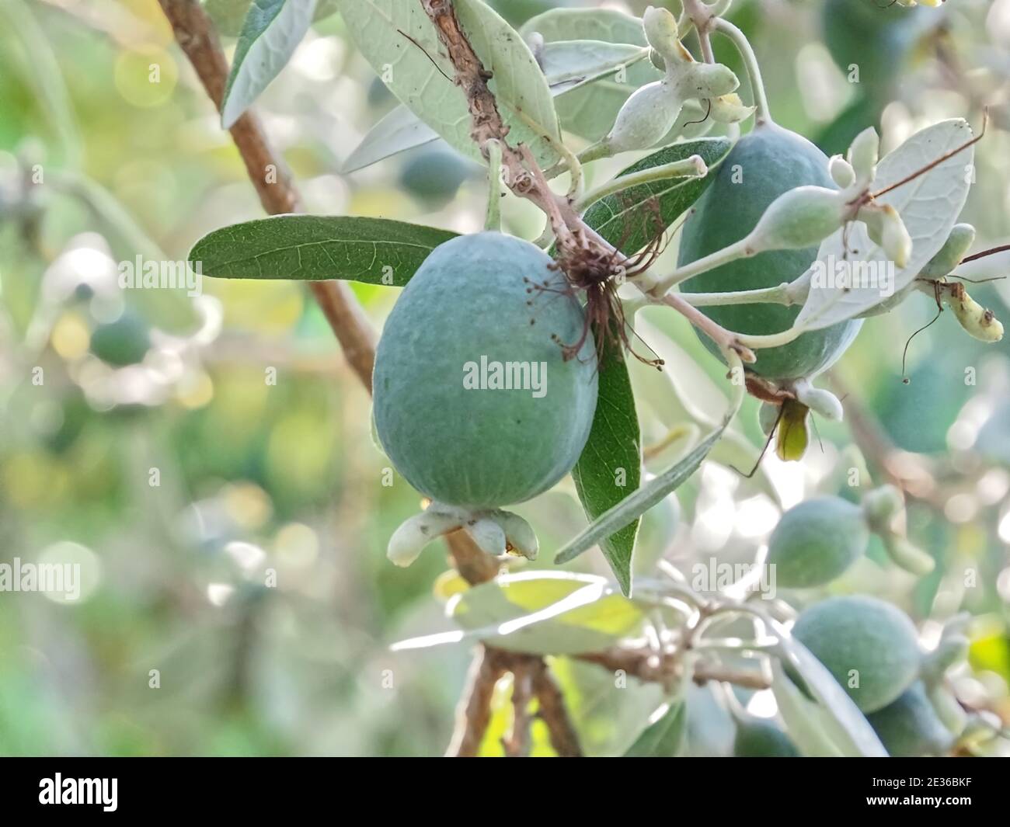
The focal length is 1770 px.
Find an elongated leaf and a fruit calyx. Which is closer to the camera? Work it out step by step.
Elongated leaf: at (420, 132), depth ≈ 37.9 cm
Fruit calyx: at (468, 520), depth ≈ 29.4 cm
Comparison: 29.4 < 37.9
Answer: fruit calyx
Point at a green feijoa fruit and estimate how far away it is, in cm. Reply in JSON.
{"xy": [484, 373], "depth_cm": 28.1}
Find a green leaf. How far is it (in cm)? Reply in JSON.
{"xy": [318, 249], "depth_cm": 32.2}
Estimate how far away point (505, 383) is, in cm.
28.2
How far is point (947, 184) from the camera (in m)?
0.298
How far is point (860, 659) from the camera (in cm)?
44.8
